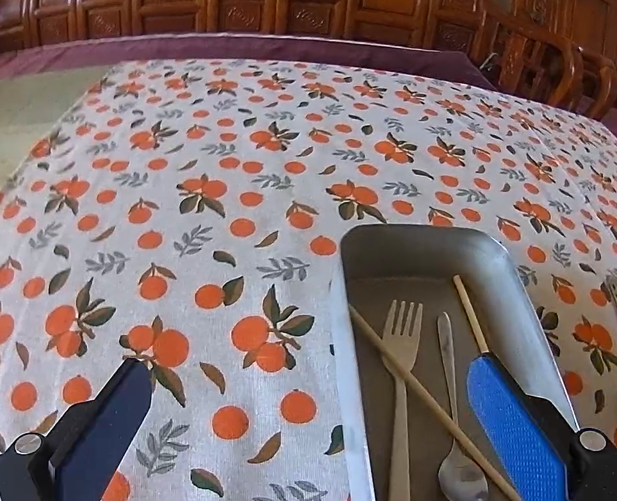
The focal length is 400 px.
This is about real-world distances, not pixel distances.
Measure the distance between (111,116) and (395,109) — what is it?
0.383m

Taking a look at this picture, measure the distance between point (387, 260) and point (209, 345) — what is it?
0.448 feet

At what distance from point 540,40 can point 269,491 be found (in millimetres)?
1068

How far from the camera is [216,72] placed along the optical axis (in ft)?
1.833

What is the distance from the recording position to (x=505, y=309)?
24.9 centimetres

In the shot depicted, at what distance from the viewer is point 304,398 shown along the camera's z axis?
0.225 m

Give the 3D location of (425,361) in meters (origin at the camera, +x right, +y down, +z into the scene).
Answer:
(0.078, 0.074, 0.246)

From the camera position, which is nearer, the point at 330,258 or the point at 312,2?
the point at 330,258

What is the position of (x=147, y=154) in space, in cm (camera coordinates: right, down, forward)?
(-17.1, -10.1, 38.6)

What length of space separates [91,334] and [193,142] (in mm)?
247

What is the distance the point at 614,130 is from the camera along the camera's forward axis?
0.898 m

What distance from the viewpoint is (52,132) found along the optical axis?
16.32 inches

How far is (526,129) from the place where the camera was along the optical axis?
1.779 ft

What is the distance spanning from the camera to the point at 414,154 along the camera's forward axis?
1.414 ft

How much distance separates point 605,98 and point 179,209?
37.69 inches

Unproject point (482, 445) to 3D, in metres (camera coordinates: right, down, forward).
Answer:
(0.107, 0.121, 0.206)

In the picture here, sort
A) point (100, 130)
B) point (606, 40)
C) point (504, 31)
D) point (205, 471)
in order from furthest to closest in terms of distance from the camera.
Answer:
1. point (606, 40)
2. point (504, 31)
3. point (100, 130)
4. point (205, 471)

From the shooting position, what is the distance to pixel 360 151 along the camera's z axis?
423 mm

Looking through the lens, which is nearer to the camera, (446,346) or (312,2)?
(446,346)

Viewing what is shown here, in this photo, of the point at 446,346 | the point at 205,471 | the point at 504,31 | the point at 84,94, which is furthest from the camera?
the point at 504,31

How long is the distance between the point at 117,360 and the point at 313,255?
164mm

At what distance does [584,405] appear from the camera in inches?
8.87
